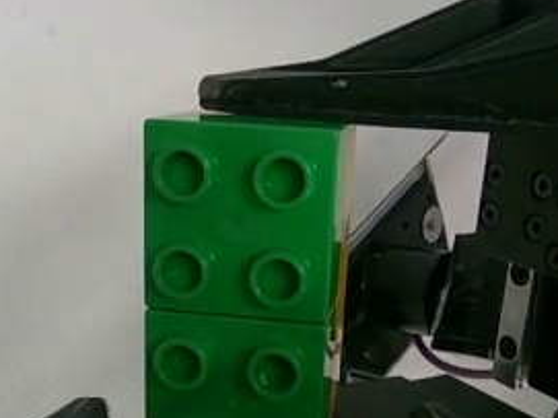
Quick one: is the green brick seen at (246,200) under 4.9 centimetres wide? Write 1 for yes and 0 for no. 1
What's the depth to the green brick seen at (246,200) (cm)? 13.5
